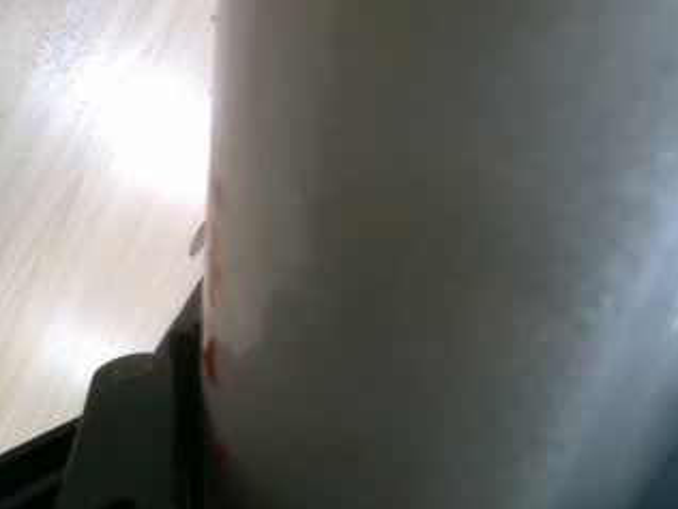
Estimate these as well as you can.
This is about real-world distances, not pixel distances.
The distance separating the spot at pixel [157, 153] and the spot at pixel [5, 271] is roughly 9.8 centimetres.
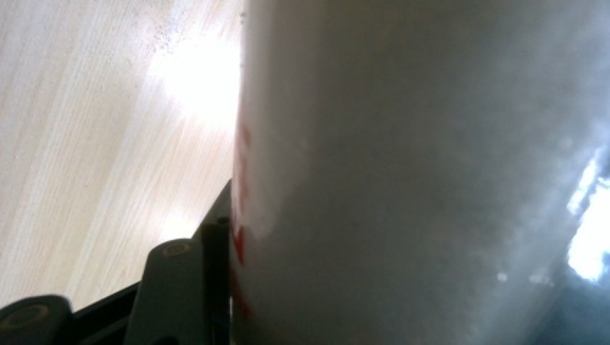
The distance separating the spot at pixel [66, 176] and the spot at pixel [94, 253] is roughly 8.7 centimetres.
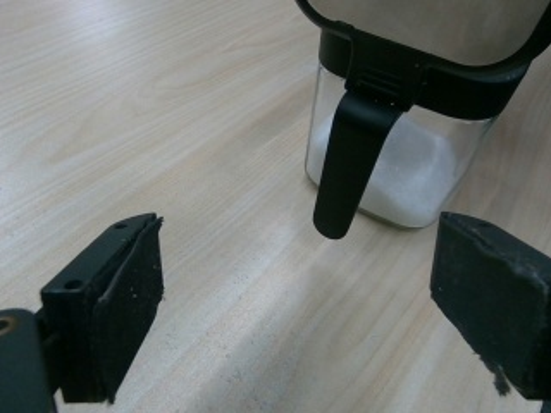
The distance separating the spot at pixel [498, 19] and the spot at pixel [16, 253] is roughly 19.4 centimetres.
